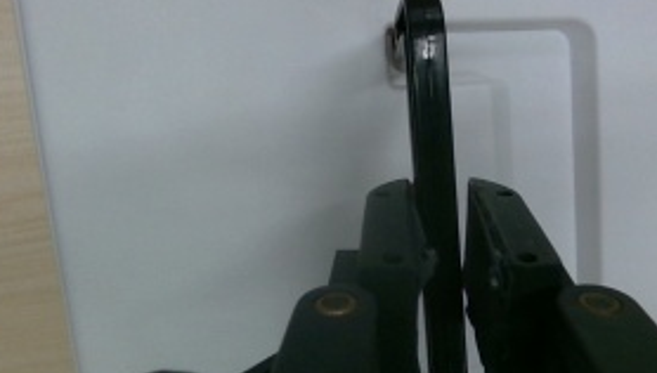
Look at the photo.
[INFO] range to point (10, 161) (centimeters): 24.1
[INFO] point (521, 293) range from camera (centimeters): 7.4
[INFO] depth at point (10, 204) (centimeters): 24.3
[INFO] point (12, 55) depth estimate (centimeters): 23.8
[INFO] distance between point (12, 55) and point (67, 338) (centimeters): 13.2
